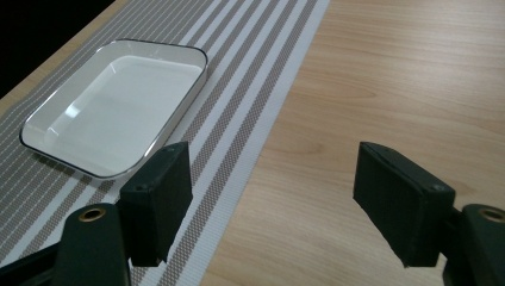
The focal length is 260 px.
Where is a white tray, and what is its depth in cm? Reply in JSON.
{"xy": [114, 104], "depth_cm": 26.4}
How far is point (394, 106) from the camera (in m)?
0.199
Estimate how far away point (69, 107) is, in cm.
27.4
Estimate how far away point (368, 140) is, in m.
0.188
